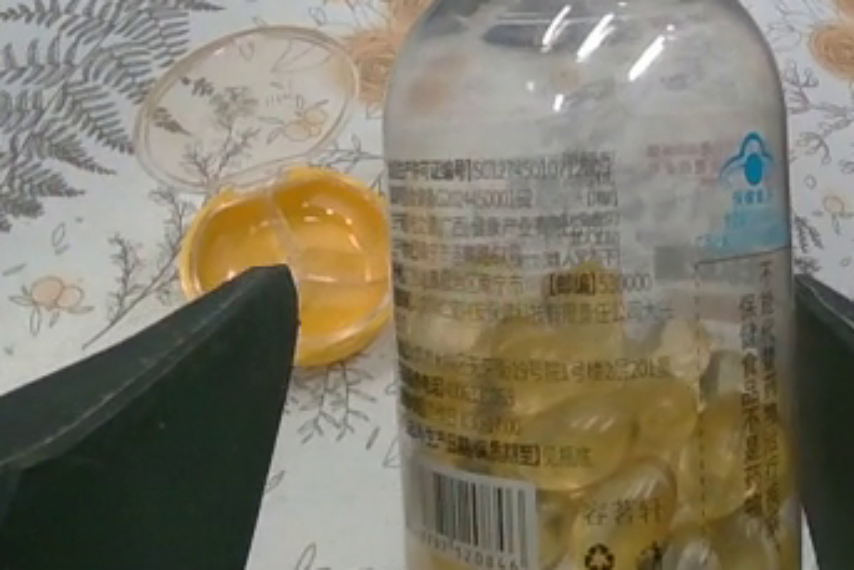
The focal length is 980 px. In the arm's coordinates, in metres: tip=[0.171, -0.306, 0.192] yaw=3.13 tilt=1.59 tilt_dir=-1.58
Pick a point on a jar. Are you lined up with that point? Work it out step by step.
Jar: at (591, 247)
Where the gripper would land if lowered vertically: (531, 293)
Gap right in the picture ≈ -0.003 m
Gap up in the picture ≈ -0.026 m, after correcting for the viewing angle (in raw pixels, the point is above the landing spot)
Picture right, in the arm's axes = (cos(yaw), sin(yaw)) = (cos(3.13), sin(3.13)) = (-1.000, 0.012)
Picture up, in the arm's axes = (-sin(yaw), cos(yaw)) = (-0.012, -1.000)
Move = gap right * picture right + gap up * picture up = -0.003 * (-1.000, 0.012) + (-0.026) * (-0.012, -1.000) = (0.003, 0.026) m
Goal = tip + move = (0.171, -0.306) + (0.003, 0.026) = (0.174, -0.280) m
Length of the move = sqrt(0.003^2 + 0.026^2) = 0.026 m
Lined up (within 0.02 m)? 0.026 >= 0.02, so no
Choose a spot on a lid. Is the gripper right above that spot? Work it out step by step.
Lid: at (252, 103)
Where the gripper would land if lowered vertically: (531, 293)
Gap right in the picture ≈ -0.081 m
Gap up in the picture ≈ 0.184 m
Picture right, in the arm's axes = (cos(yaw), sin(yaw)) = (cos(3.13), sin(3.13)) = (-1.000, 0.012)
Picture up, in the arm's axes = (-sin(yaw), cos(yaw)) = (-0.012, -1.000)
Move = gap right * picture right + gap up * picture up = -0.081 * (-1.000, 0.012) + 0.184 * (-0.012, -1.000) = (0.079, -0.185) m
Goal = tip + move = (0.171, -0.306) + (0.079, -0.185) = (0.250, -0.491) m
Length of the move = sqrt(0.079^2 + (-0.185)^2) = 0.201 m
Lined up (within 0.02 m)? 0.201 >= 0.02, so no
